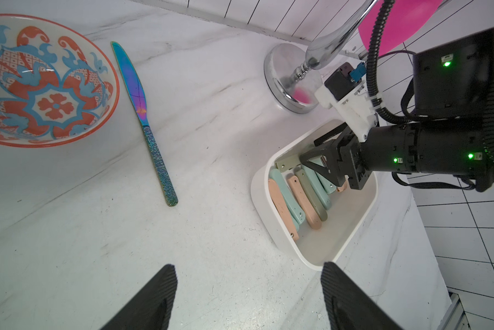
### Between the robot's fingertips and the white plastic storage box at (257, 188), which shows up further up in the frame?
The white plastic storage box at (257, 188).

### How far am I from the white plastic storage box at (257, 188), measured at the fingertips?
0.159 metres.

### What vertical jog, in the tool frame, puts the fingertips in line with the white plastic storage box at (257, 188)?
Down by 0.051 metres.

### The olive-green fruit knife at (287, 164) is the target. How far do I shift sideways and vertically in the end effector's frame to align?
Right by 0.081 metres, then down by 0.058 metres.

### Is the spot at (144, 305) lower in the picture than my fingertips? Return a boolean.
True.

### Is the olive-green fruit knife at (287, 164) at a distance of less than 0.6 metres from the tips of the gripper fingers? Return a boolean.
True

